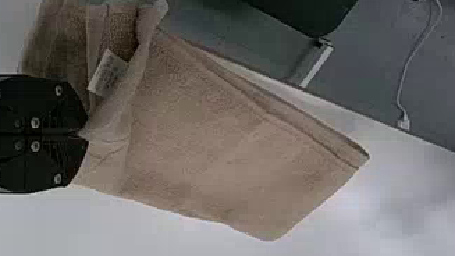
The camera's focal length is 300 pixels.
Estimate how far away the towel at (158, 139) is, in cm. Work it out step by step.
Real size ≈ 17.2 cm
Endpoints: (117, 195), (216, 62)
Apparent size = √((216 − 117)² + (195 − 62)²) = 166 px
Depth = focal length × real size / apparent size = 300 × 17.2 / 166 = 31.1 cm
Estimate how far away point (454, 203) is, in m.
0.574
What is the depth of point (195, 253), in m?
0.483
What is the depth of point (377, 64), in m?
1.345
